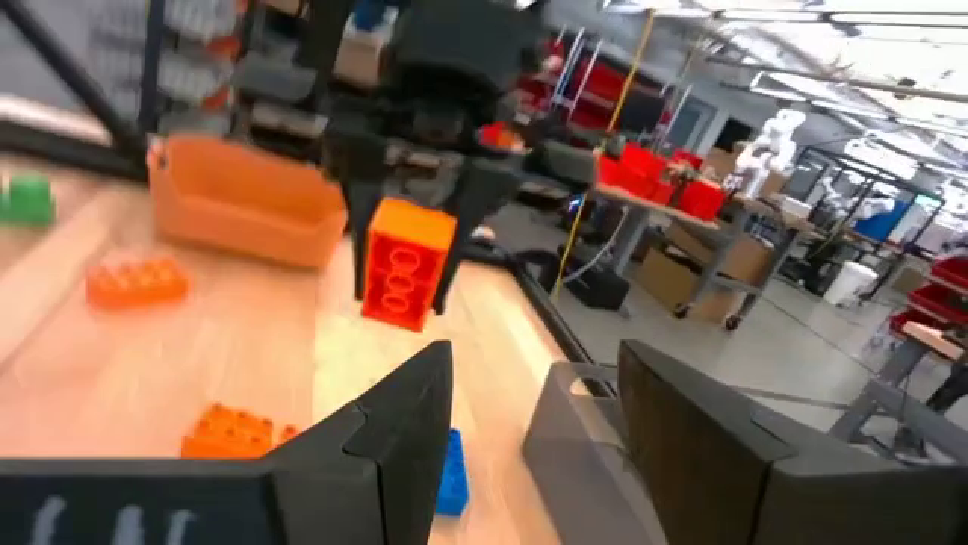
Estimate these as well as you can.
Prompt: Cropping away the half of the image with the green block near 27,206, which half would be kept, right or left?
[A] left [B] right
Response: B

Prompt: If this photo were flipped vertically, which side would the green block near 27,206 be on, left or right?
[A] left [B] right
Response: A

